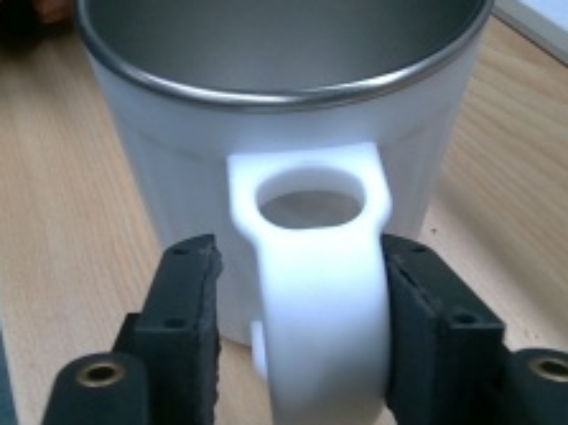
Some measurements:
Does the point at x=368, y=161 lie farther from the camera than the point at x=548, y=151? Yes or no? no
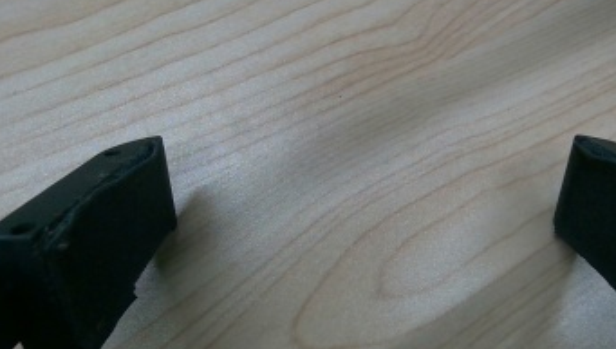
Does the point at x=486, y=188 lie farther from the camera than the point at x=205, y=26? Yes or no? no
